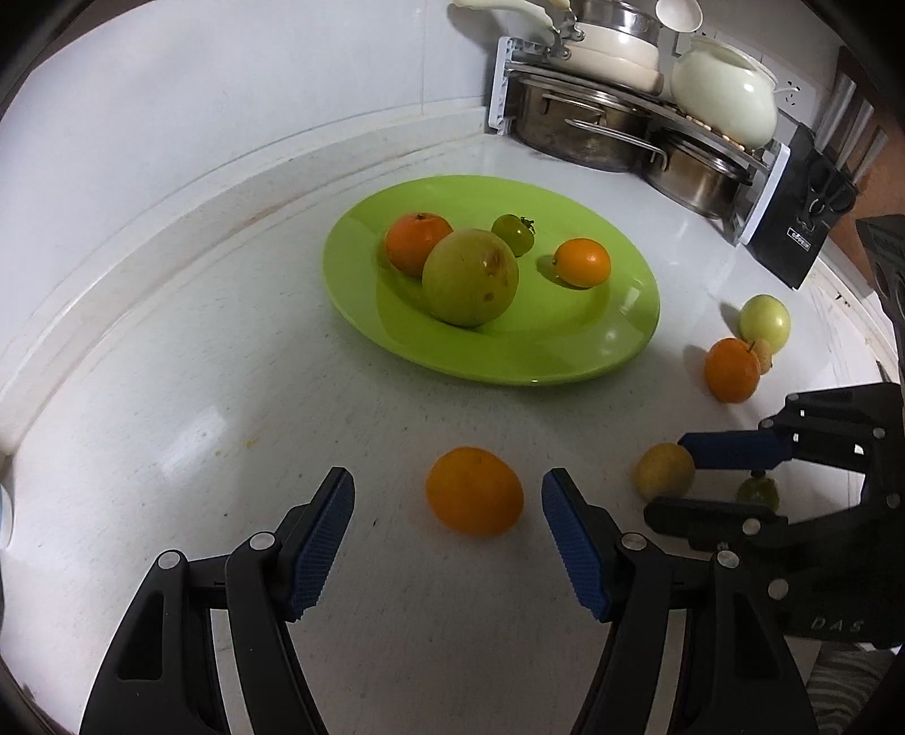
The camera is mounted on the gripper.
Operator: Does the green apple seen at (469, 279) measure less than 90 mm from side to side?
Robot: Yep.
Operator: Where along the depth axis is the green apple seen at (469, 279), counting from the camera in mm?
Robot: 149 mm.
